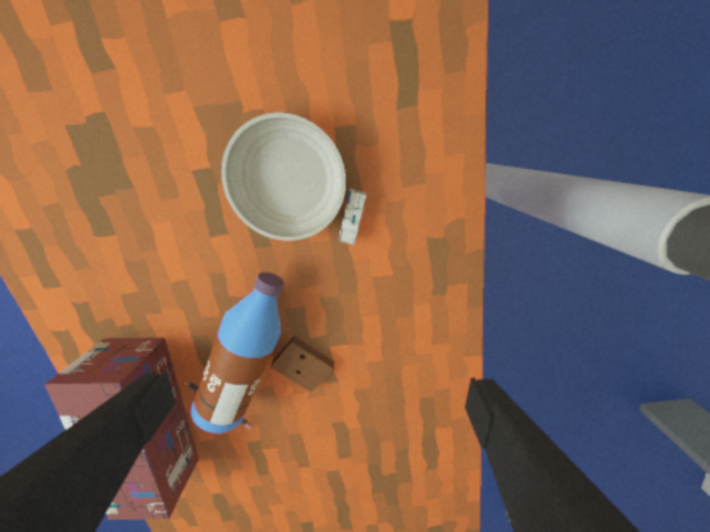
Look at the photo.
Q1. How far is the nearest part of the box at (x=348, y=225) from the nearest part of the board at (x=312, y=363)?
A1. 15.1 centimetres

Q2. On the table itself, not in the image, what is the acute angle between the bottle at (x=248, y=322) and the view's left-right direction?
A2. 65°

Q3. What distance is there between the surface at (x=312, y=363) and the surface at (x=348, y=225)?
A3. 19.5 centimetres

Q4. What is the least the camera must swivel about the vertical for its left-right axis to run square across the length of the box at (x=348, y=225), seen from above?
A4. 13°

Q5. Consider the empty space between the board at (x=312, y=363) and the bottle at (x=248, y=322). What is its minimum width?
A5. 1.0 centimetres

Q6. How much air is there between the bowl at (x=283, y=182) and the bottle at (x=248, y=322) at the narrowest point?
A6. 4.6 centimetres

